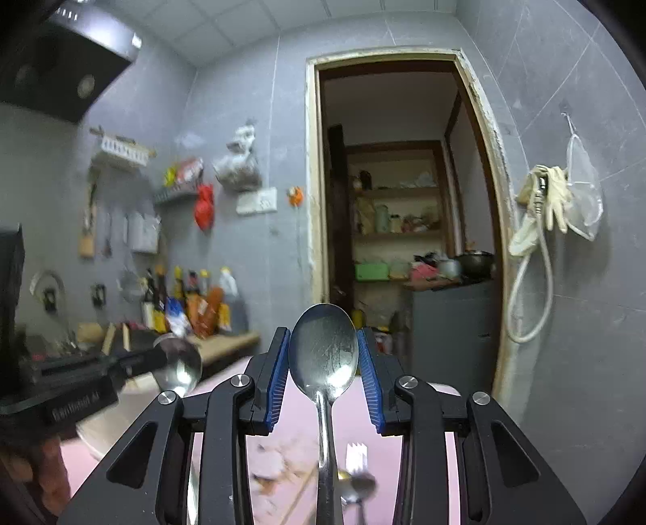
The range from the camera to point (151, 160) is 92.3 centimetres.
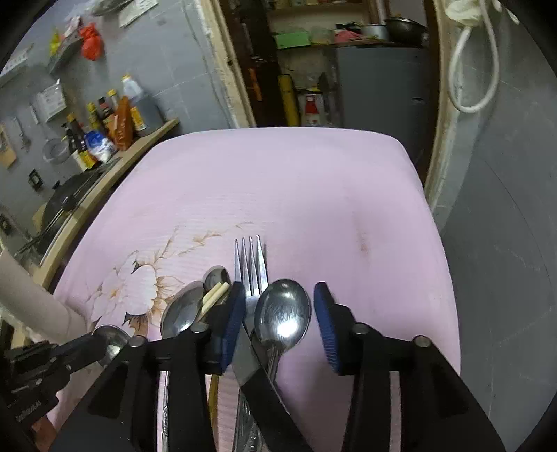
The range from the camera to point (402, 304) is 11.3 centimetres.
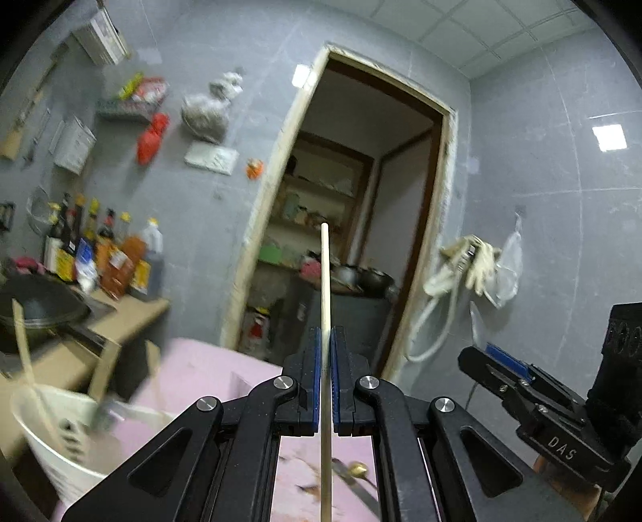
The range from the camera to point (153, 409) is 24.6 centimetres.
